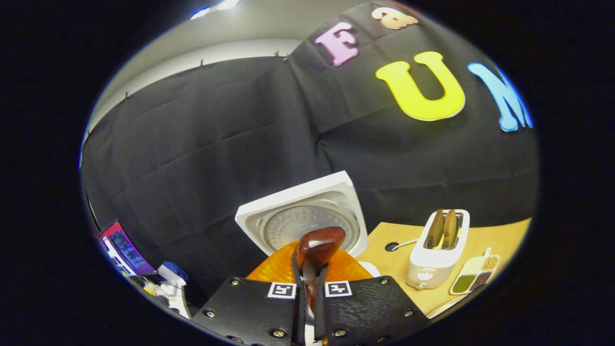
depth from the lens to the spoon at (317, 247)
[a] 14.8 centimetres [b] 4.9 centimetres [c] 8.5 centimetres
c
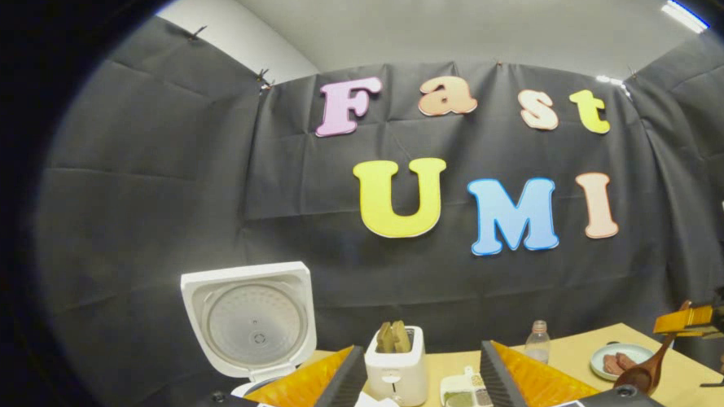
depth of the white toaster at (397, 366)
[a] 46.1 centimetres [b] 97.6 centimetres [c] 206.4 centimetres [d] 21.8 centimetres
a
